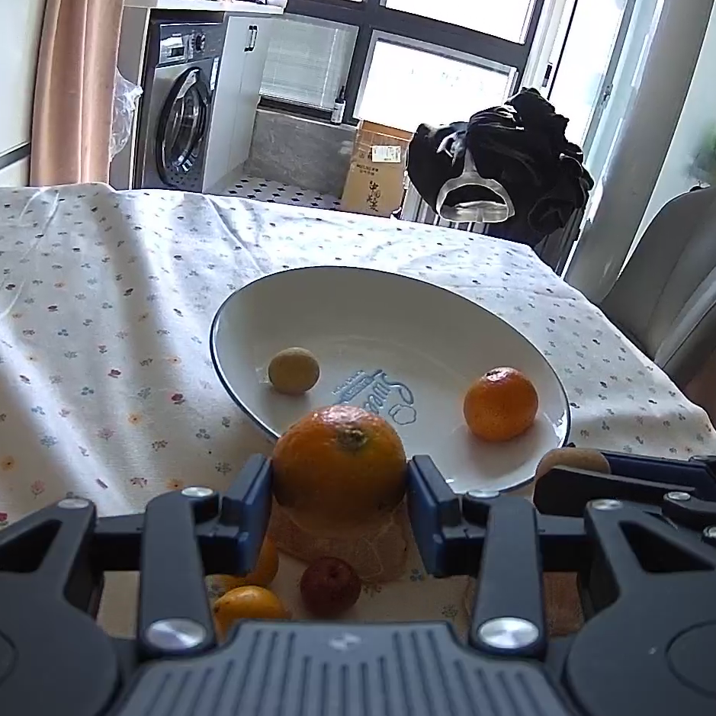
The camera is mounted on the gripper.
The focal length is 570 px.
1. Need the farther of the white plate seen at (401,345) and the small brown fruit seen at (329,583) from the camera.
That's the white plate.
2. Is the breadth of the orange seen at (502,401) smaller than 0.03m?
nope
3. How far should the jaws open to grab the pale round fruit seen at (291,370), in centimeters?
Probably around 2.9cm.
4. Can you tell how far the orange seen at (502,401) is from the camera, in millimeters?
307mm, roughly.
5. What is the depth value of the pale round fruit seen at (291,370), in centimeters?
Maybe 31.4cm.
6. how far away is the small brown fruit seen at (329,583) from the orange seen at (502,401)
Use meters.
They're about 0.149m apart.
